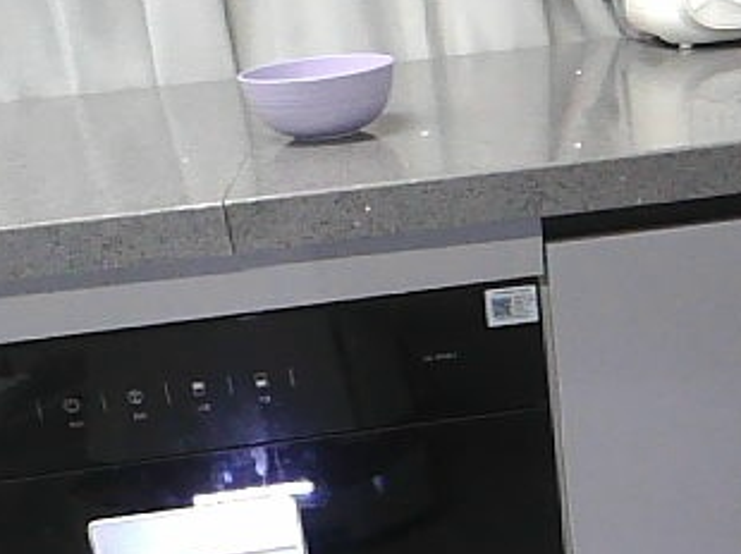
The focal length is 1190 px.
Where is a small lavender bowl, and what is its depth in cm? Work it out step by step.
Position in the image: (328, 96)
Opposite edges: (253, 107), (391, 87)
Size in pixels = √((391 - 253)² + (107 - 87)²) = 139 px
Actual size ≈ 11.9 cm
Depth = focal length × actual size / size in pixels = 1190 × 11.9 / 139 = 101.9 cm
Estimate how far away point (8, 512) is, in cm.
95.3
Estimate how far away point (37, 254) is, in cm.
86.0
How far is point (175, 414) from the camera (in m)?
0.94
